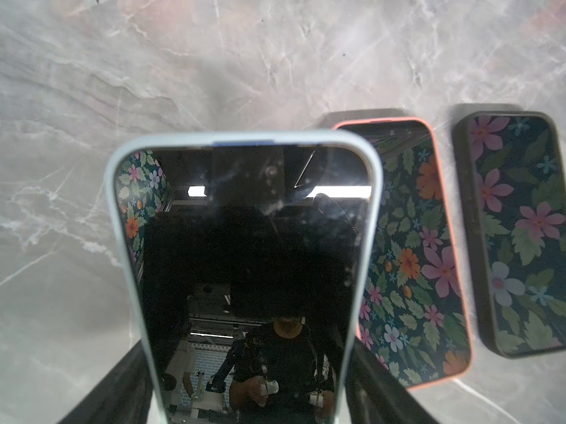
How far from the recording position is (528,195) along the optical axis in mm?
182

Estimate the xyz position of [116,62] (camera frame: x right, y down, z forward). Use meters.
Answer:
(-0.098, -0.083, 0.128)

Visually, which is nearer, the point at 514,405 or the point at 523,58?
the point at 514,405

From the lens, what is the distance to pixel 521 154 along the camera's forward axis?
0.600 feet

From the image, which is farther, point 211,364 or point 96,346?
point 96,346

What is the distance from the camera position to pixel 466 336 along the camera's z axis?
157 millimetres

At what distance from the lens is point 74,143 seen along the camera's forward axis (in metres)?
0.117

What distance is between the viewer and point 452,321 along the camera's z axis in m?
0.156

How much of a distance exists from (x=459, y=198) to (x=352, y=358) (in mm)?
152

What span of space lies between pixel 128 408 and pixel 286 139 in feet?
0.263

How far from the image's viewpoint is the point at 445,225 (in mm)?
159

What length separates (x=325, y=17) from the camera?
170 millimetres

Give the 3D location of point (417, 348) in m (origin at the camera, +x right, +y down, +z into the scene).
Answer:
(0.077, 0.075, 0.150)

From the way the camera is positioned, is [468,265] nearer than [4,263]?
No

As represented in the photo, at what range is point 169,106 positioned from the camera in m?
0.133

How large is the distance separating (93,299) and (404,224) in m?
0.181

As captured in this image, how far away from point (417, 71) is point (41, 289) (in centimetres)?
26.6
